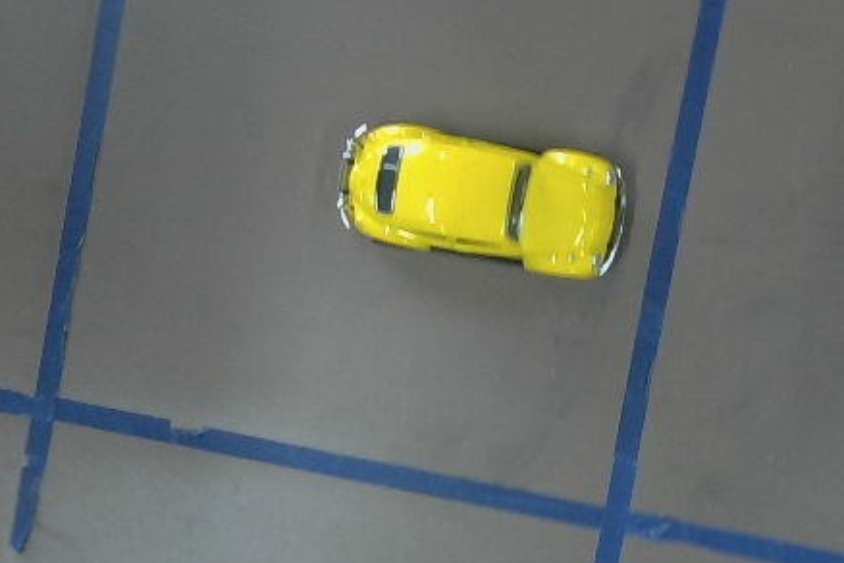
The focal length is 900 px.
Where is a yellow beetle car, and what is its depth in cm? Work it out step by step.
Position in the image: (419, 186)
Endpoints: (339, 175), (623, 222)
Size in the image = √((623 − 339)² + (222 − 175)²) = 288 px
Real size ≈ 11.4 cm
Distance from the camera = focal length × real size / size in the image = 900 × 11.4 / 288 = 35.6 cm
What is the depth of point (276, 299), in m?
0.375
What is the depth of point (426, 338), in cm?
37.4
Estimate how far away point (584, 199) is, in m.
0.343
